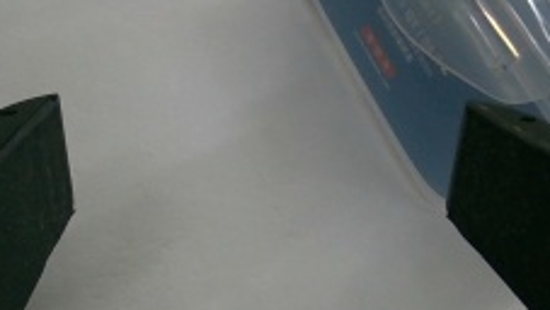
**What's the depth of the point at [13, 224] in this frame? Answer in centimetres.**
About 7.8 centimetres

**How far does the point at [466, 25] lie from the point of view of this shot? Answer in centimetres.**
About 14.6 centimetres

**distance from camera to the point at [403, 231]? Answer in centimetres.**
About 16.8 centimetres

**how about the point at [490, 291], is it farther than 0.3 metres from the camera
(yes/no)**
No

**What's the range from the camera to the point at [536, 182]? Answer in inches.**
About 3.6 inches

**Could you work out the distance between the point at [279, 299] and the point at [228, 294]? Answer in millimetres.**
About 14 millimetres

